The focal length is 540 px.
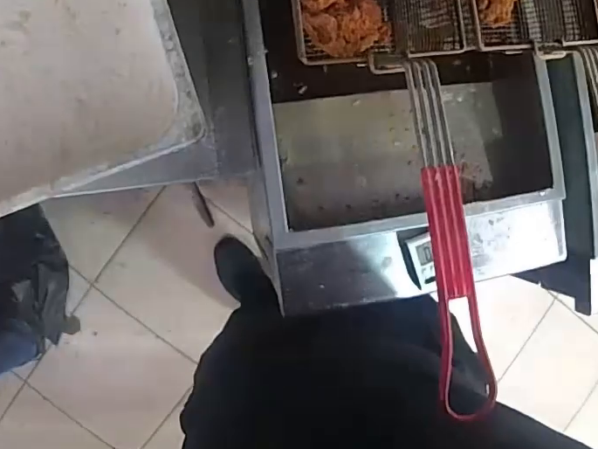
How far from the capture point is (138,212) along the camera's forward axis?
4.712ft

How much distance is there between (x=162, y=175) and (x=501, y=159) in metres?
0.461

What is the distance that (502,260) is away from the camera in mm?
676

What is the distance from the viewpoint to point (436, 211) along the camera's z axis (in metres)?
0.398

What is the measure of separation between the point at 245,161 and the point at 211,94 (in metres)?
0.097

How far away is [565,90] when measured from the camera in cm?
64.7

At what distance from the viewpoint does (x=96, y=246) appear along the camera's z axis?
1.434m

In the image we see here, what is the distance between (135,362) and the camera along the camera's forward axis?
1492mm

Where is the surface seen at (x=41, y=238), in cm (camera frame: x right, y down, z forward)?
(-71.2, 5.6, 137.4)

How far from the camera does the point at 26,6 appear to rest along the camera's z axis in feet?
1.984

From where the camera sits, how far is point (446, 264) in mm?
397

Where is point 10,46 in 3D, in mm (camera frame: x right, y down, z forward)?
(-391, -225, 617)

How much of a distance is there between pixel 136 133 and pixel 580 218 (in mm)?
599

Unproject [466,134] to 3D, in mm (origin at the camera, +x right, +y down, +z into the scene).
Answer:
(239, -125, 737)

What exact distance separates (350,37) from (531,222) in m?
0.344

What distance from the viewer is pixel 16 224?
1.338m
